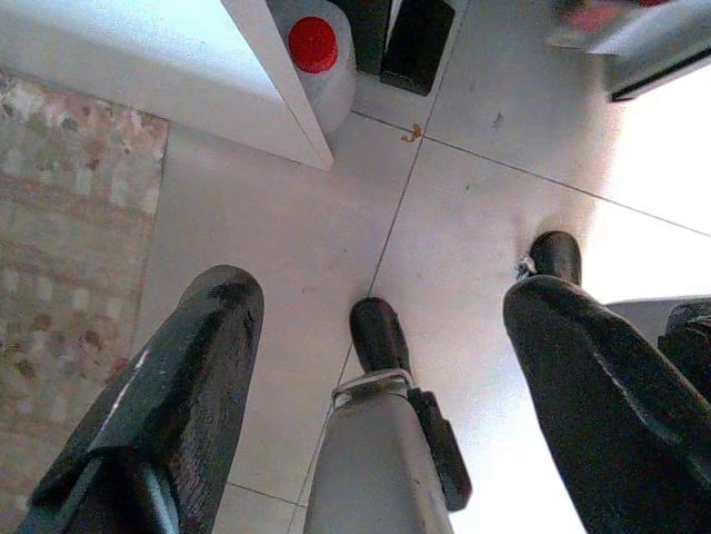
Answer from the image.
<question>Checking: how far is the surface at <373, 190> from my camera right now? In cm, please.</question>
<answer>62.7 cm</answer>
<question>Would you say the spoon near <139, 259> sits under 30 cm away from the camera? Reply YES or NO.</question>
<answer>No spoon in view</answer>
